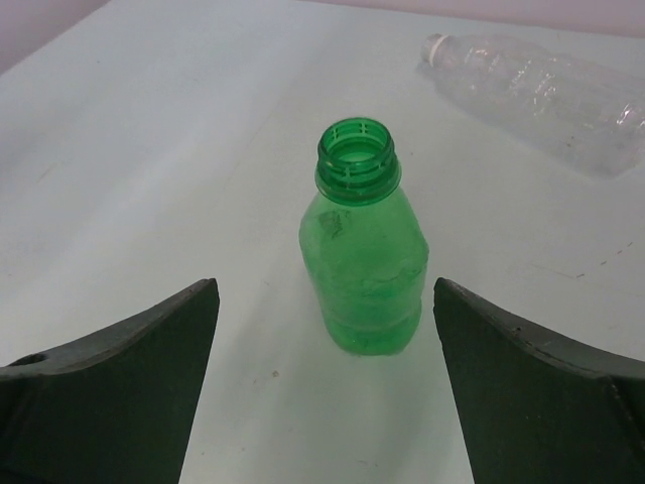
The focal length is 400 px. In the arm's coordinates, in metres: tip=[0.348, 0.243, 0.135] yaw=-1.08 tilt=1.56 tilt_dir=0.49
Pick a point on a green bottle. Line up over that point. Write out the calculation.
Green bottle: pixel (363, 257)
Spot straight below the gripper: (355, 389)
Gap right in the picture ≈ 0.015 m
Gap up in the picture ≈ 0.017 m
Picture right, in the arm's axes = (cos(yaw), sin(yaw)) = (cos(-1.08), sin(-1.08)) = (0.471, -0.882)
Picture up, in the arm's axes = (-sin(yaw), cos(yaw)) = (0.882, 0.471)
Move = gap right × picture right + gap up × picture up = 0.015 × (0.471, -0.882) + 0.017 × (0.882, 0.471) = (0.022, -0.005) m
New position = tip + move = (0.348, 0.243) + (0.022, -0.005) = (0.370, 0.238) m
Length of the move = √(0.022² + (-0.005)²) = 0.023 m
Lined up before moving (within 0.02 m)? 0.023 ≥ 0.02, so no
